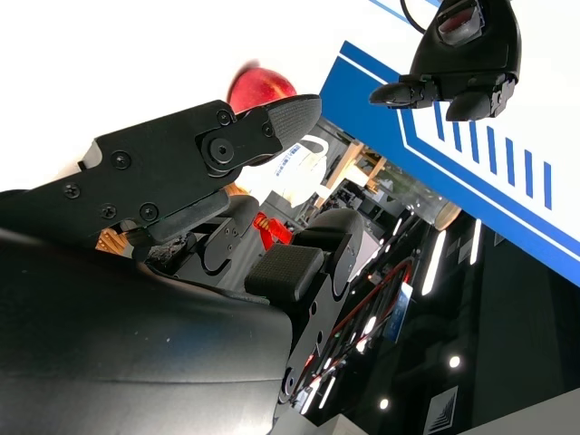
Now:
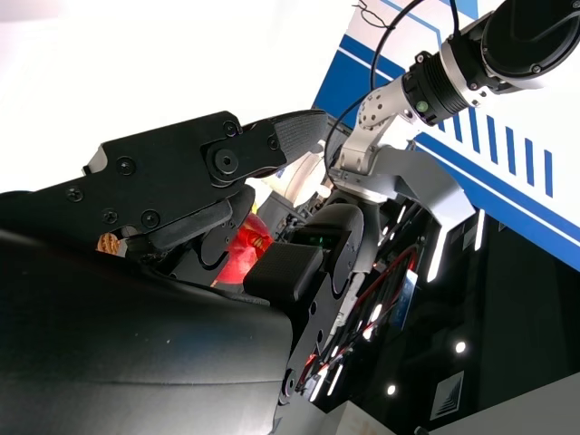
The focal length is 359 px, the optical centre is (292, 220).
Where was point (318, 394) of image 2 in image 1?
[310, 407]
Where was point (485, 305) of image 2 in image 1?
[479, 320]
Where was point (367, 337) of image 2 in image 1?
[360, 350]
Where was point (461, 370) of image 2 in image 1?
[455, 385]
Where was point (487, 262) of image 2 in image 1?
[482, 276]
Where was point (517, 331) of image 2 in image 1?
[511, 346]
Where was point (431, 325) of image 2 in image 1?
[426, 339]
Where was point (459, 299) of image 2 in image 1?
[453, 313]
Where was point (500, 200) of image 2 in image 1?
[498, 211]
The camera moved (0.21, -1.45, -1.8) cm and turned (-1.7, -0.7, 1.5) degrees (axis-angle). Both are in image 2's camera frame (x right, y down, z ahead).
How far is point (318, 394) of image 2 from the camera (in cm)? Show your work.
Match in image 1: (310, 407)
Lens distortion: small
With the camera's turn undone = (310, 407) rotated by (1.7, 0.7, -1.5) degrees = (319, 393)
Disparity in x = 319 - 318 = 1 px, too small to triangulate
Depth by eye ≈ 480.4 cm
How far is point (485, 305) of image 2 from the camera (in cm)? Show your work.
Match in image 1: (479, 320)
Lens distortion: small
With the camera's turn undone = (479, 320) rotated by (1.7, 0.7, -1.5) degrees = (486, 304)
Disparity in x = 486 - 485 = 1 px, too small to triangulate
Depth by eye ≈ 368.8 cm
